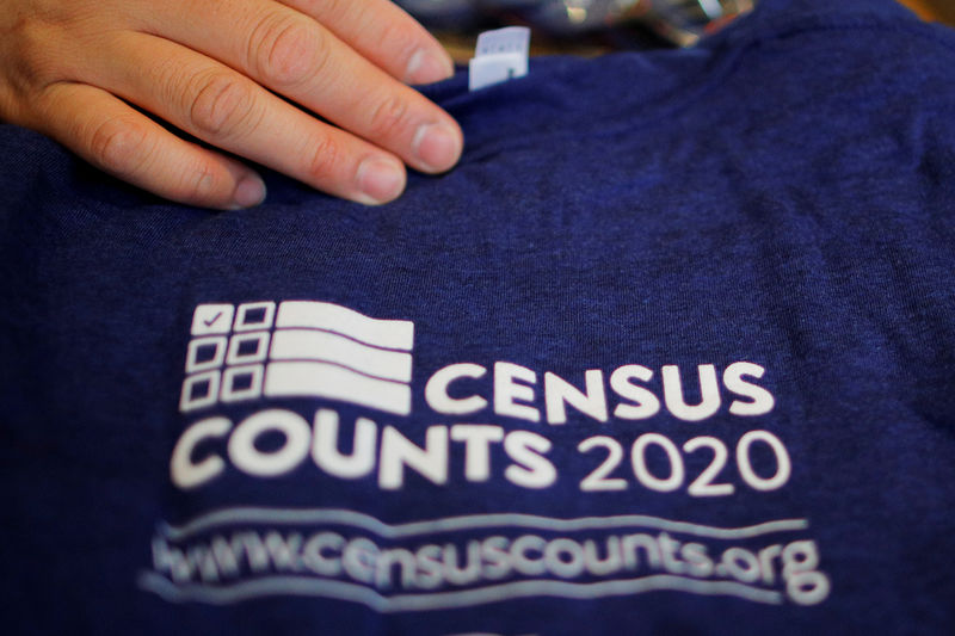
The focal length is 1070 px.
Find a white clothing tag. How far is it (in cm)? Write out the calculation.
Position in the image: (499, 56)
Edges: (468, 86), (529, 29)
Span in pixels = sqrt((529 - 468)^2 + (86 - 29)^2) = 83 px
Physical span ≈ 2.4 cm
Distance from the camera = focal length * physical span / span in pixels = 1070 * 2.4 / 83 = 30.9 cm
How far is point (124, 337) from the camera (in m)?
0.243
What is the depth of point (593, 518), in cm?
22.9
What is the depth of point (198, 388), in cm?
23.7
